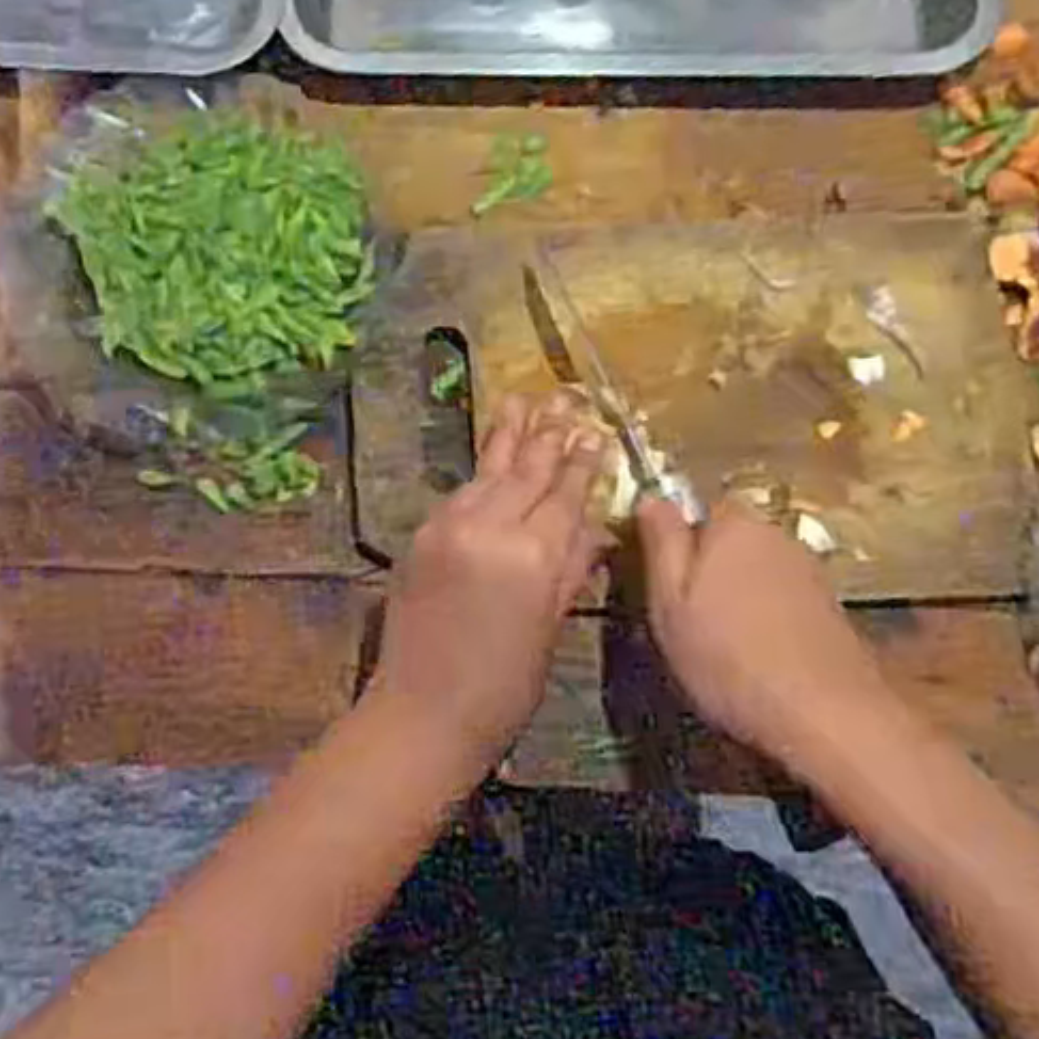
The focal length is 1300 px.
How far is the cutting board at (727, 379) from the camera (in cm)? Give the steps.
Edge pixels: (349, 405), (1028, 405)
True size ≈ 30.8 cm
Size in the image = 1028 − 349 = 679 px
Distance = focal length × true size ÷ size in the image = 1300 × 30.8 ÷ 679 = 59.0 cm
